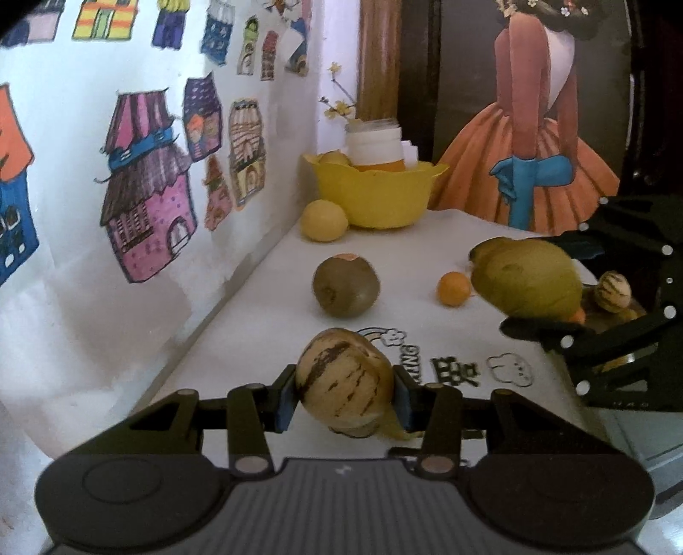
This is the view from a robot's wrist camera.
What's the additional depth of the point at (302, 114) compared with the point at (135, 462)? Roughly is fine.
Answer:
363 mm
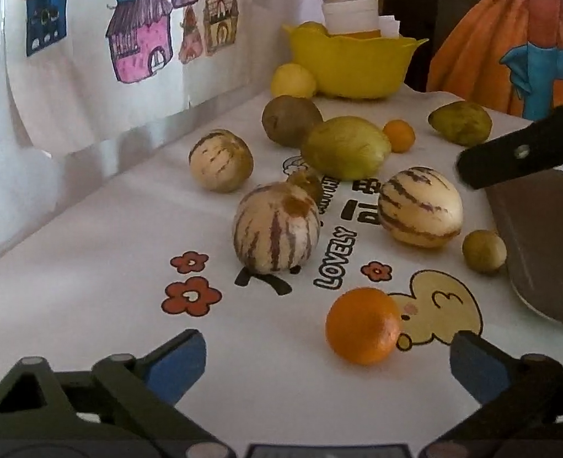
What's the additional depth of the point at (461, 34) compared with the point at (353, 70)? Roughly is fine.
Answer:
246 mm
